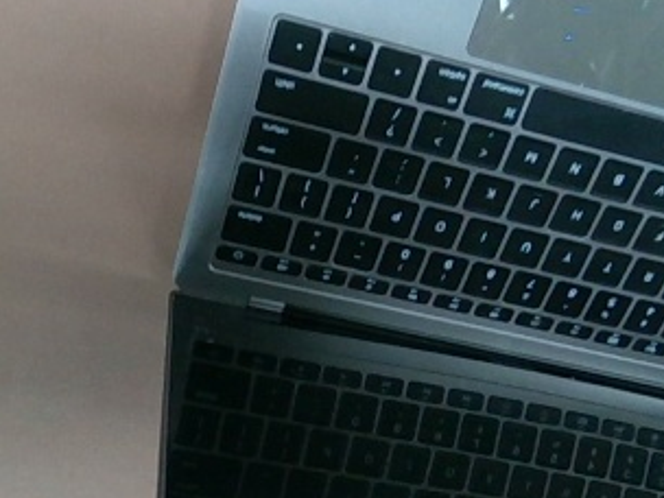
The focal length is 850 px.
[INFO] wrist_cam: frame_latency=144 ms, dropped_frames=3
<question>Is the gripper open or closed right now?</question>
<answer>Can't tell, the gripper isn't in view.</answer>
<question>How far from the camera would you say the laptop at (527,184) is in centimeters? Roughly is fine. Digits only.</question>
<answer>34</answer>
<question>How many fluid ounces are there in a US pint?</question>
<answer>There are 16 US fluid ounces in a US pint.</answer>
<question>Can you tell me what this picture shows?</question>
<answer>An open grey laptop with black keys, seen upside down on a plain pinkish-beige surface, with its keyboard reflected in the dark screen.</answer>
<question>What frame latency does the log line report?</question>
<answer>144 ms</answer>
